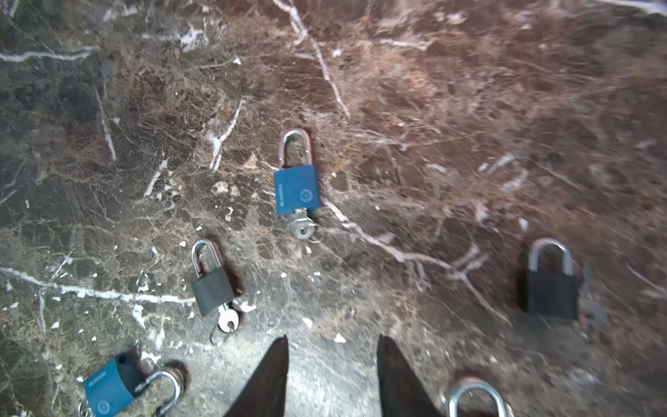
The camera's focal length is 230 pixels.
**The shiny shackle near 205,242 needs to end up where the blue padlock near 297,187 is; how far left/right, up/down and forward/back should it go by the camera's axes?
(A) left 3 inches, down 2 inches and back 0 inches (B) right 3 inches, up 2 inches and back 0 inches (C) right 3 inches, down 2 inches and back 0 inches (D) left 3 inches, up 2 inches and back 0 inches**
B

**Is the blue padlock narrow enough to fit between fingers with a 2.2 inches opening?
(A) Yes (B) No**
A

